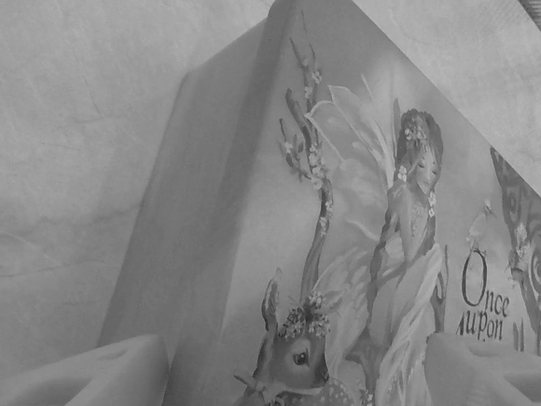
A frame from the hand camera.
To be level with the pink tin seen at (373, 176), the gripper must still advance 0.047 metres.
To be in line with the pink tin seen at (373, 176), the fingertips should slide 0.026 metres right.
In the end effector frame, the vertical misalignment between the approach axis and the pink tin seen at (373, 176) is 0.030 metres up.
